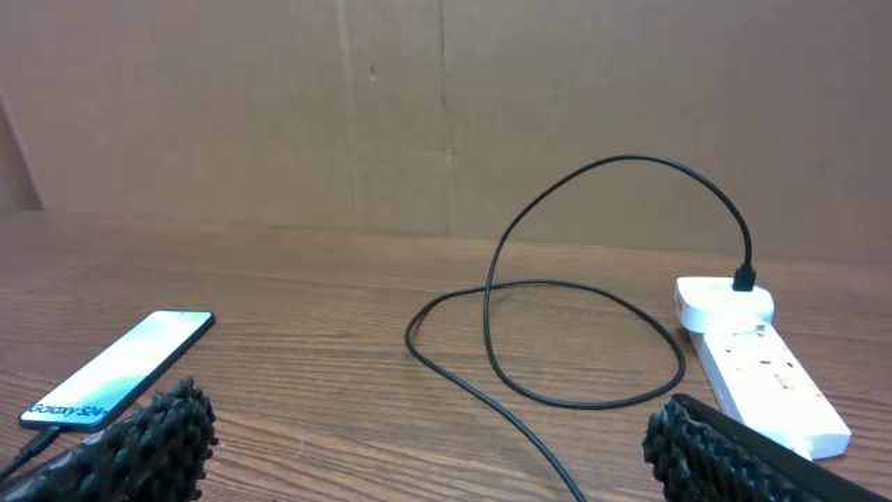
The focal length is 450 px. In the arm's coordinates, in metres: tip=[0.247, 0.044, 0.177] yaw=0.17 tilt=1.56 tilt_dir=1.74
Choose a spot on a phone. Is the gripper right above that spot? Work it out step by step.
Phone: pixel (85, 403)
Spot straight below the gripper: below the picture
Gap right in the picture: about -0.299 m
Gap up in the picture: about 0.203 m
Picture right, in the arm's axes = (cos(yaw), sin(yaw)) = (cos(0.17), sin(0.17)) = (0.986, 0.169)
Picture up, in the arm's axes = (-sin(yaw), cos(yaw)) = (-0.169, 0.986)
Move = gap right * picture right + gap up * picture up = -0.299 * (0.986, 0.169) + 0.203 * (-0.169, 0.986) = (-0.329, 0.150) m
Target = tip + move = (0.247, 0.044) + (-0.329, 0.150) = (-0.082, 0.194) m
Length of the move = sqrt((-0.329)^2 + 0.150^2) = 0.362 m
Lined up (within 0.02 m)? 0.362 >= 0.02, so no
